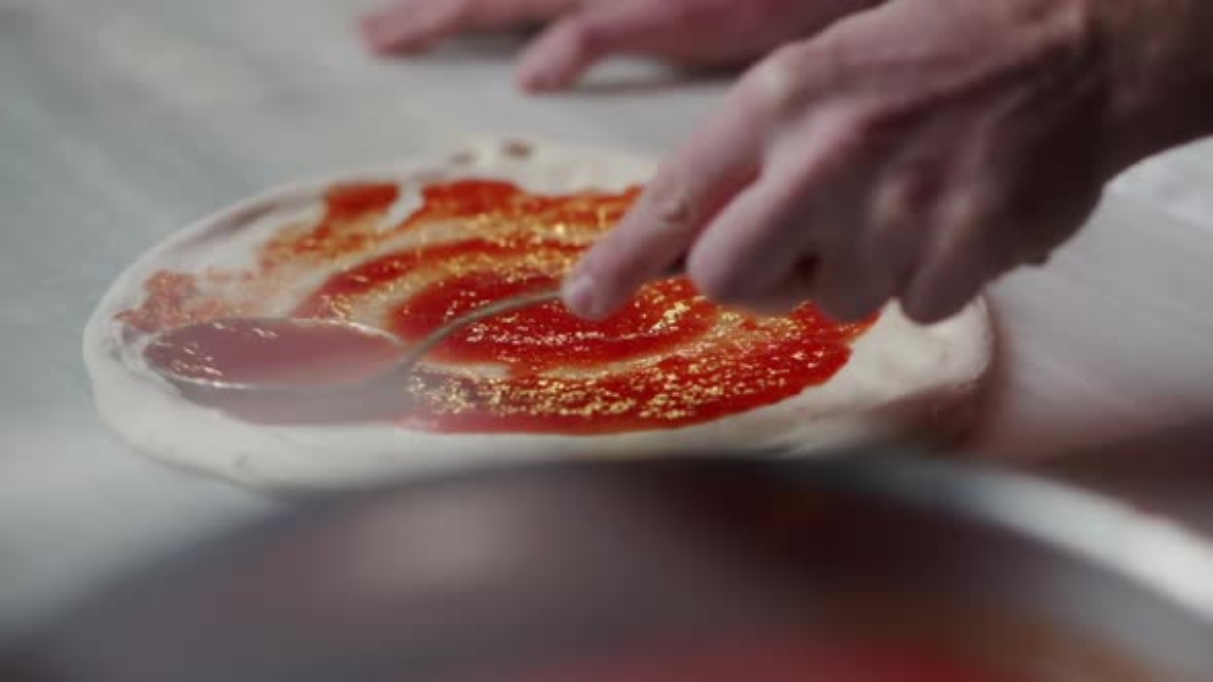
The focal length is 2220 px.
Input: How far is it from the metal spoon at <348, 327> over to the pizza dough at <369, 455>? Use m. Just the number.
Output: 0.068
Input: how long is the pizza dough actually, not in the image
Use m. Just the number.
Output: 0.279
